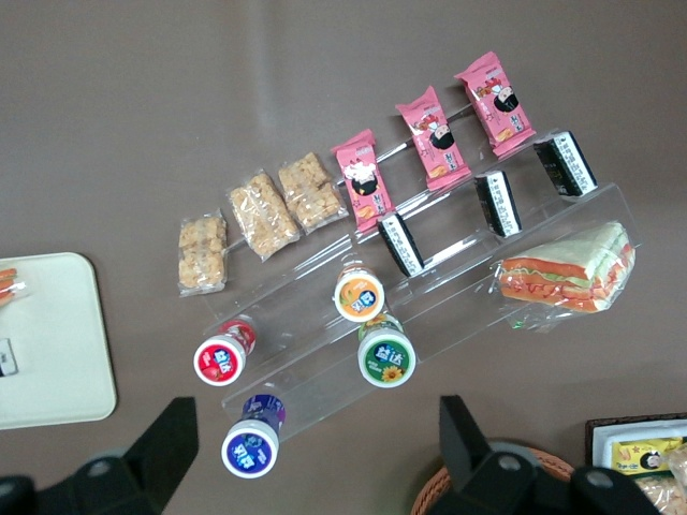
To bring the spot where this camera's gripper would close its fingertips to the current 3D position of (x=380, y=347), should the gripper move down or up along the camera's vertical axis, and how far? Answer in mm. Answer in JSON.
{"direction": "down", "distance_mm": 32}

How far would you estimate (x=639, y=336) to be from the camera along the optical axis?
63.2 centimetres

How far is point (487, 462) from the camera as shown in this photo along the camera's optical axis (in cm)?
9.6

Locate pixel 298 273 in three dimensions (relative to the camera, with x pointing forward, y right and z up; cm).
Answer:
(62.0, -7.4, -2.2)

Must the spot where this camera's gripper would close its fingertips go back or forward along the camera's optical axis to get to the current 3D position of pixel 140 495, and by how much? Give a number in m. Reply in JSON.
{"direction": "back", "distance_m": 0.073}

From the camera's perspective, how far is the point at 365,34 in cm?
57.8

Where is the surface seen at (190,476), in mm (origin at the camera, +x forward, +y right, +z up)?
(666, -256, -356)

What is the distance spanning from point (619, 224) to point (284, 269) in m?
0.430

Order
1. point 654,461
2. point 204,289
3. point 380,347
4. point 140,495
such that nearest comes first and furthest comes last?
point 140,495 < point 380,347 < point 204,289 < point 654,461

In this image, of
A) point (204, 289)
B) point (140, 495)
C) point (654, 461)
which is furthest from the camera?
point (654, 461)

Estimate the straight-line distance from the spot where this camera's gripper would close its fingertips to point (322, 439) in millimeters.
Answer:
556

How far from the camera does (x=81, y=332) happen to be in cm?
63.4

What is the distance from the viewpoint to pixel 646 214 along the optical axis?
60.7 cm

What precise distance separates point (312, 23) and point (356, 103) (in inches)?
4.97

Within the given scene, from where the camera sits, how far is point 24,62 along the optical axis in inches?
23.11

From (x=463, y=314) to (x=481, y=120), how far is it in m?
0.282

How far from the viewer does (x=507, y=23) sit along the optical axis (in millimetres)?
575

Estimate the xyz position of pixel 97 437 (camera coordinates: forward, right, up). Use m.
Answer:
(0.657, -0.403, -0.288)

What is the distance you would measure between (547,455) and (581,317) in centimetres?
21.2

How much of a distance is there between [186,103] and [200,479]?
58.7 centimetres

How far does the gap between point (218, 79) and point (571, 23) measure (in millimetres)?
504

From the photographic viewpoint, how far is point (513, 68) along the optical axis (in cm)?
58.2

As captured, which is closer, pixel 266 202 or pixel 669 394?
pixel 266 202

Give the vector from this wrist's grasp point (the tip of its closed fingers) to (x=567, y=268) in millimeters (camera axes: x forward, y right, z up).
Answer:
(225, 212, 44)

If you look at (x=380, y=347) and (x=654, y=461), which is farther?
(x=654, y=461)

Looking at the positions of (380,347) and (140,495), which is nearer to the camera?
(140,495)

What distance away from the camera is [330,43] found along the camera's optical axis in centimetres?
58.0
